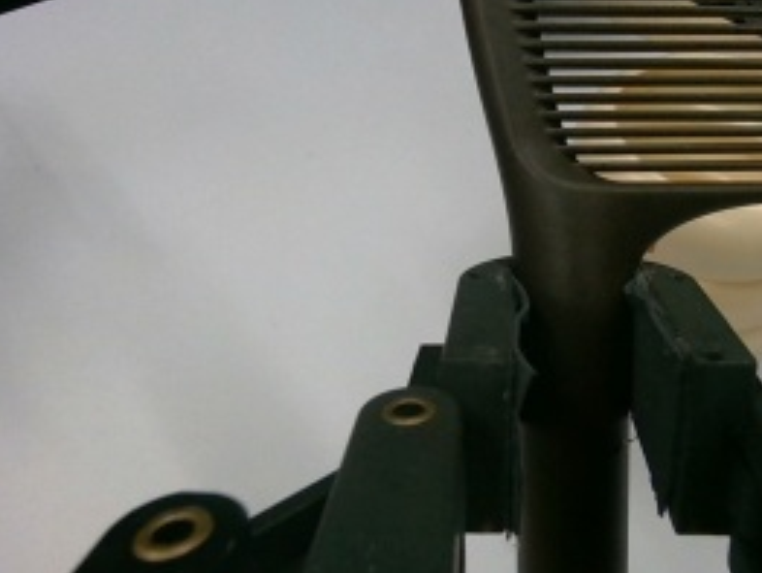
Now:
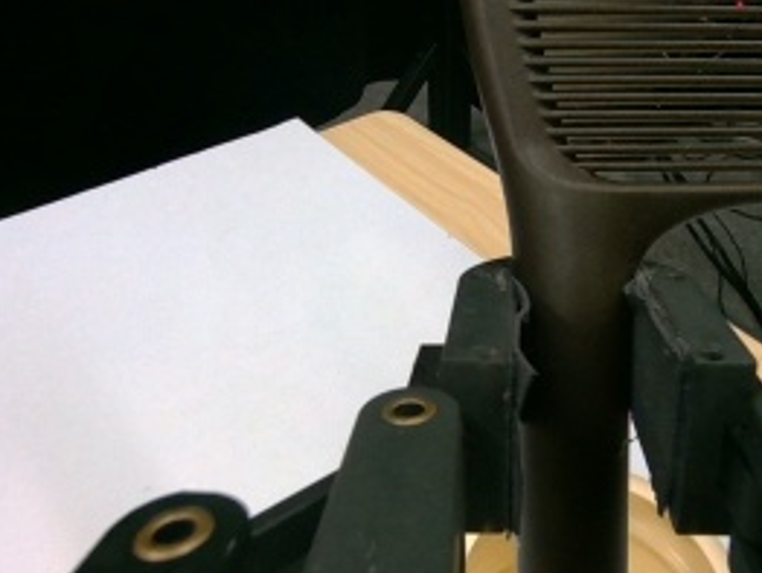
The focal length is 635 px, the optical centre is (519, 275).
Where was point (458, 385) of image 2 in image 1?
on the gripper
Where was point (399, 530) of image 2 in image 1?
on the gripper
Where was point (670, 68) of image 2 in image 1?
moved
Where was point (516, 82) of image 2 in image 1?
moved
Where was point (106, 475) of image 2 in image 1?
[278, 148]
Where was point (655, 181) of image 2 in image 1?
moved
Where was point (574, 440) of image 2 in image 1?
on the gripper
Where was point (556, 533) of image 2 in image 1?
on the gripper
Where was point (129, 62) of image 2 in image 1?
out of view
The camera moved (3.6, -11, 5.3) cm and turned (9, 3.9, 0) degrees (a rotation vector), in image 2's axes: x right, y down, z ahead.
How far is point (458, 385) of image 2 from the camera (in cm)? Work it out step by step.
In image 1: it moves with the camera, so can't triangulate
Depth ≈ 7.1 cm
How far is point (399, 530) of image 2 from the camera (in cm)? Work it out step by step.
In image 1: it moves with the camera, so can't triangulate
Depth ≈ 5.1 cm
